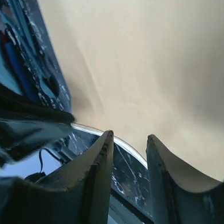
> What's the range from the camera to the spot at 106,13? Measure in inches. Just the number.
7.1
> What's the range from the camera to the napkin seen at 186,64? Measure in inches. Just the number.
5.5
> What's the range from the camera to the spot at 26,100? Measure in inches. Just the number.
11.2
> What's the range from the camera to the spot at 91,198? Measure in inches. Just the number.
2.8
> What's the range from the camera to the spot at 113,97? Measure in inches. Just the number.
9.5
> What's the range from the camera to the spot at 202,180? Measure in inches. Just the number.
2.7
